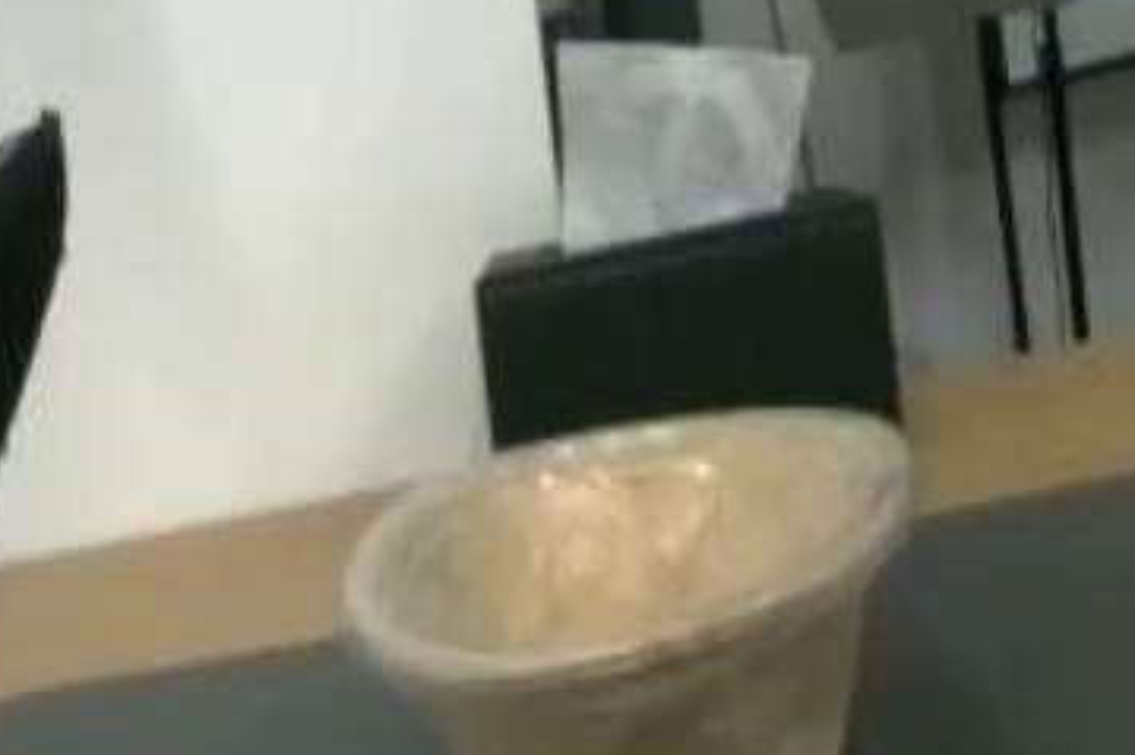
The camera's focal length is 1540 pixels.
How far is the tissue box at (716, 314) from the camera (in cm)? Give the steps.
Actual size ≈ 19.4 cm
Edge pixels: (482, 332), (886, 302)
Size in the image = √((886 - 482)² + (332 - 302)²) = 405 px
Distance = focal length · actual size / size in the image = 1540 · 19.4 / 405 = 73.8 cm
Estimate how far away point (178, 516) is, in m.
0.921
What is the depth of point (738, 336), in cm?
73.7
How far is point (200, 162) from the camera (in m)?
0.917
